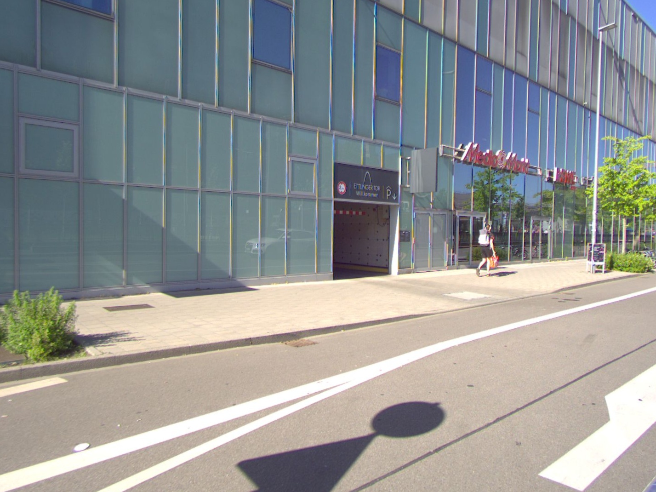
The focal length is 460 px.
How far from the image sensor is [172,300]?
9736 mm

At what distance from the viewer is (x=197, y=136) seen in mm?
11403

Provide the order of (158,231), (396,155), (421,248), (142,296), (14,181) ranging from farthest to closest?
(421,248) > (396,155) > (158,231) > (142,296) > (14,181)

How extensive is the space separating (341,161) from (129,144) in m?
6.70

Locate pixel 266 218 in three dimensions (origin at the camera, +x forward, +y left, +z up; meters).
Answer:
(12.89, 1.76, 0.77)

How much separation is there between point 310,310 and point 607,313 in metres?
6.33

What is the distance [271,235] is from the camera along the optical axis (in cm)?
1302

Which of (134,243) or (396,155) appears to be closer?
(134,243)

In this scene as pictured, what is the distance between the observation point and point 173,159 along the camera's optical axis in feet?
36.2

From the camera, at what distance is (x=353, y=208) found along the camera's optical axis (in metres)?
19.2

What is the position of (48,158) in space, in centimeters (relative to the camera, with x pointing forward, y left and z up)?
(923, 579, 174)

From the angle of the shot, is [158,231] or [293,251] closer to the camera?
[158,231]

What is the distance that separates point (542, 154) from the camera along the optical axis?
24.4 metres

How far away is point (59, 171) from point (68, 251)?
1.62m

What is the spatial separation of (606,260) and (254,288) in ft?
52.8

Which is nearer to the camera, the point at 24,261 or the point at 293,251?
the point at 24,261

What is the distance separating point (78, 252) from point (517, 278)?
45.0 feet

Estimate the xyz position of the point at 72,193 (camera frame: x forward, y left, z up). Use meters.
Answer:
(9.56, 5.45, 1.07)

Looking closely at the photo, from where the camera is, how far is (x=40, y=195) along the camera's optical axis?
916 centimetres

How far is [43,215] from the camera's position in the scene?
9217mm

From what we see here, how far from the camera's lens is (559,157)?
1020 inches

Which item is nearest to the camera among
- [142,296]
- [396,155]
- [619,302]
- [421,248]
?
[142,296]

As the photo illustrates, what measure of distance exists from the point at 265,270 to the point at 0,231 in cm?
634
